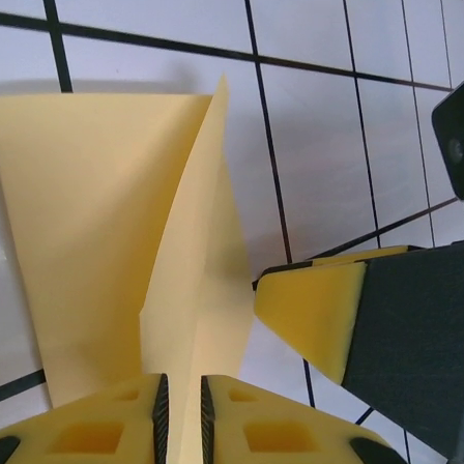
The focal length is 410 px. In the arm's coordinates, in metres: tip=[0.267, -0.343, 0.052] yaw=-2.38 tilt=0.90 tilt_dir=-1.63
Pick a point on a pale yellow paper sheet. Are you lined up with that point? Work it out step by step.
Pale yellow paper sheet: pixel (124, 221)
Going straight down, the gripper lands at: (90, 365)
Gap right in the picture ≈ 0.010 m
Gap up in the picture ≈ 0.046 m
Picture right, in the arm's axes = (cos(yaw), sin(yaw)) = (cos(-2.38), sin(-2.38)) = (-0.724, -0.690)
Picture up, in the arm's axes = (-sin(yaw), cos(yaw)) = (0.690, -0.724)
Move = gap right · picture right + gap up · picture up = 0.010 · (-0.724, -0.690) + 0.046 · (0.690, -0.724) = (0.024, -0.040) m
Goal = tip + move = (0.267, -0.343) + (0.024, -0.040) = (0.291, -0.383) m
Distance to move = √(0.024² + (-0.040)²) = 0.047 m
Lined up (within 0.02 m)? 0.047 ≥ 0.02, so no
